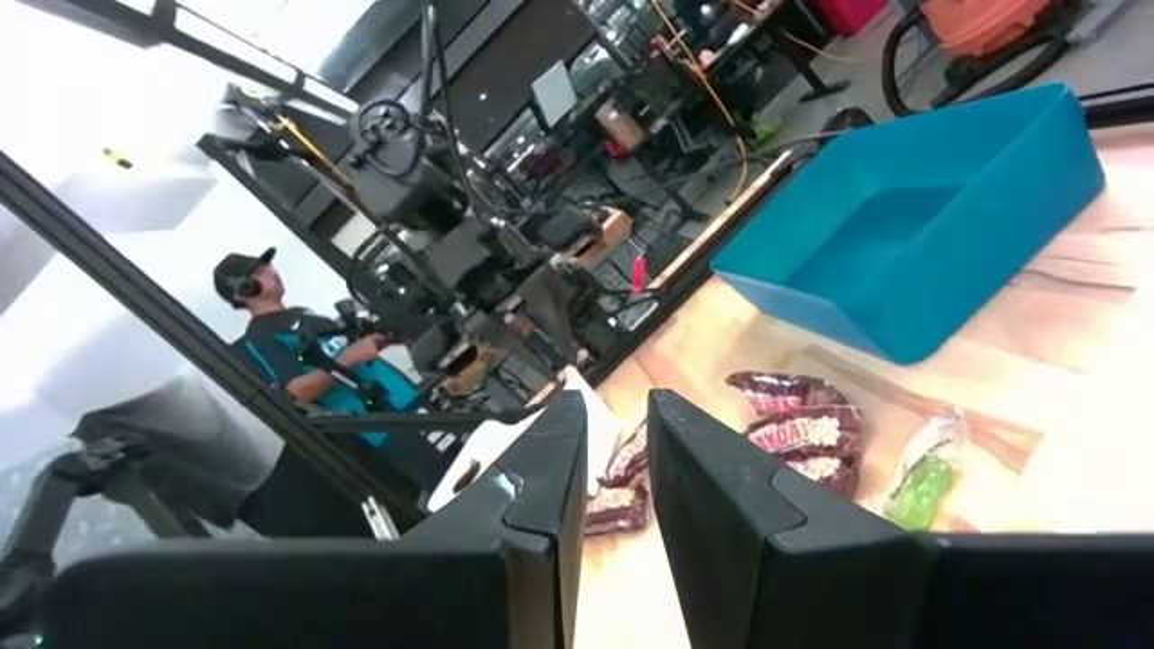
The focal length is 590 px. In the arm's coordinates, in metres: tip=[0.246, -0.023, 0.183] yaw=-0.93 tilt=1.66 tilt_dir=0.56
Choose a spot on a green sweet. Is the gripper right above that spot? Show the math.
Green sweet: at (911, 507)
Spot straight below the gripper: below the picture
Offset right in the picture ≈ 0.035 m
Offset up in the picture ≈ 0.154 m
Picture right, in the arm's axes = (cos(yaw), sin(yaw)) = (cos(-0.93), sin(-0.93)) = (0.598, -0.802)
Picture up, in the arm's axes = (-sin(yaw), cos(yaw)) = (0.802, 0.598)
Move = offset right × picture right + offset up × picture up = 0.035 × (0.598, -0.802) + 0.154 × (0.802, 0.598) = (0.144, 0.064) m
Target = tip + move = (0.246, -0.023) + (0.144, 0.064) = (0.390, 0.041) m
Distance to move = √(0.144² + 0.064²) = 0.158 m
Lined up (within 0.02 m)? 0.158 ≥ 0.02, so no
